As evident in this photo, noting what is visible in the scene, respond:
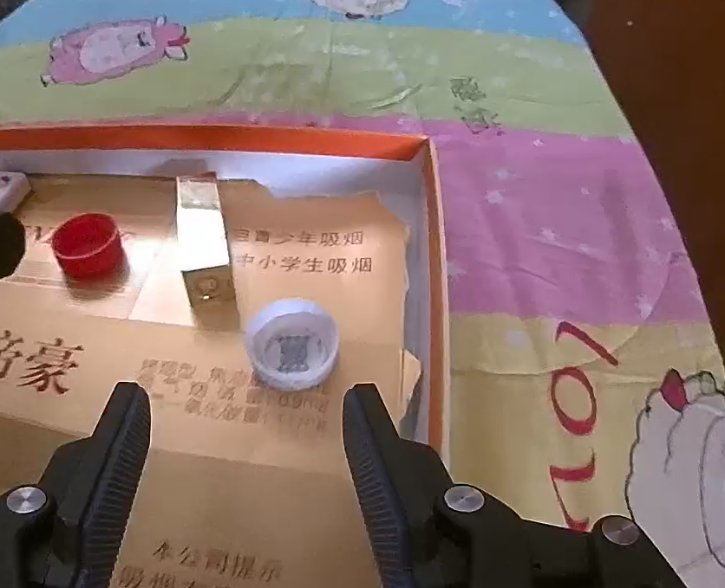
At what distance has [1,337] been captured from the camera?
0.179 m

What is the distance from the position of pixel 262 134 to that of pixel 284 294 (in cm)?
7.5

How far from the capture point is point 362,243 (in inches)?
8.54

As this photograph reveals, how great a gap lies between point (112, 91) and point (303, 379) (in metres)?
0.247

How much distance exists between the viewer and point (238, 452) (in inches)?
6.40

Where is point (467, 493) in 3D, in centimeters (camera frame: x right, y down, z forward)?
(1.9, 3.3, 8.5)

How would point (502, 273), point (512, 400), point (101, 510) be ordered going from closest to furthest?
1. point (101, 510)
2. point (512, 400)
3. point (502, 273)

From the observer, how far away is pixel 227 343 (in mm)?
185

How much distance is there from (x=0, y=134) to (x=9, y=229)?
0.146 m

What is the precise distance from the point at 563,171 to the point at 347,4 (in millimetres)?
231

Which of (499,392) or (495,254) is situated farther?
(495,254)

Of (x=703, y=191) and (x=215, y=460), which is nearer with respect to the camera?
(x=215, y=460)

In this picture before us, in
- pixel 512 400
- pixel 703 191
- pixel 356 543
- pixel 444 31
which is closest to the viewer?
pixel 356 543

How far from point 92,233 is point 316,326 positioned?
111mm

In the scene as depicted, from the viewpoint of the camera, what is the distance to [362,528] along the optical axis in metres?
0.153

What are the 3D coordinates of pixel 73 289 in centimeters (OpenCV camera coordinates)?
(-11.7, -0.1, 19.6)

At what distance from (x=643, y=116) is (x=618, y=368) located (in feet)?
2.108

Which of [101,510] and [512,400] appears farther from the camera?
[512,400]

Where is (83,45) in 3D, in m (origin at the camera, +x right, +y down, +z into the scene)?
(-0.210, -0.195, 0.342)

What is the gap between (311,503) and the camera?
15.6cm

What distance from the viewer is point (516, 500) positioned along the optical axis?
16.6 cm

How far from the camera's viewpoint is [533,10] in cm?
40.6

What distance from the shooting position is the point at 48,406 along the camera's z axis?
0.539ft
